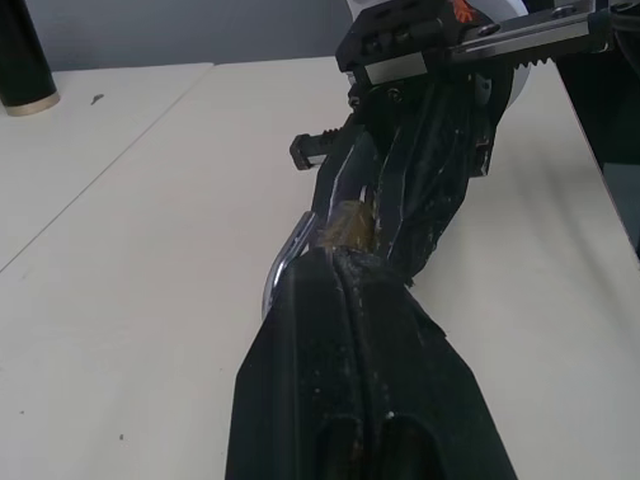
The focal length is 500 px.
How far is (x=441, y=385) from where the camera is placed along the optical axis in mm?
64

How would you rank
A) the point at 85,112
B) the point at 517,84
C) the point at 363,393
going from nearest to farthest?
the point at 363,393 < the point at 517,84 < the point at 85,112

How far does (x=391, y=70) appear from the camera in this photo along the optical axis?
0.152 metres

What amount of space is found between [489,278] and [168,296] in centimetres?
16.8

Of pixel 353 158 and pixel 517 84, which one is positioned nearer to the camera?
pixel 353 158

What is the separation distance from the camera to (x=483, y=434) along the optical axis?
0.061 m

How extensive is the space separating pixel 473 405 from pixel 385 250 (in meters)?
0.051

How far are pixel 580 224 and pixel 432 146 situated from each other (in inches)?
7.27

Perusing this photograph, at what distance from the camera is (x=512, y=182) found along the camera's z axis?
12.30 inches

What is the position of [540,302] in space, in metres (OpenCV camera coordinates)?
(0.102, 0.029, 0.240)

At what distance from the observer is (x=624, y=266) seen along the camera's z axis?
25.2 centimetres

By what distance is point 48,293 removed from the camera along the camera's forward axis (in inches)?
11.30

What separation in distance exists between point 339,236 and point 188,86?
48.2 cm

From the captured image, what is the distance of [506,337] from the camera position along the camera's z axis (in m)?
0.228

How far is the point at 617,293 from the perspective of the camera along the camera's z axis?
0.240 meters

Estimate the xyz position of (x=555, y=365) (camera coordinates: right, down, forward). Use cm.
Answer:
(9.7, 5.2, 21.5)

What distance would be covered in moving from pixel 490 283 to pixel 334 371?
8.07 inches

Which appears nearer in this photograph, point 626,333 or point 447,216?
point 447,216

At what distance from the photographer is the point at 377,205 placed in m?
0.121

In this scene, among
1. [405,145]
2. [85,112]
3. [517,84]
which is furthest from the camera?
[85,112]

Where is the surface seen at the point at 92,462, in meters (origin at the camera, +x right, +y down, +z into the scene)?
(-0.093, 0.091, 0.202)

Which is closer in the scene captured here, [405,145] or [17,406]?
[405,145]

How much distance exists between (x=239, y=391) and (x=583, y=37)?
0.407ft
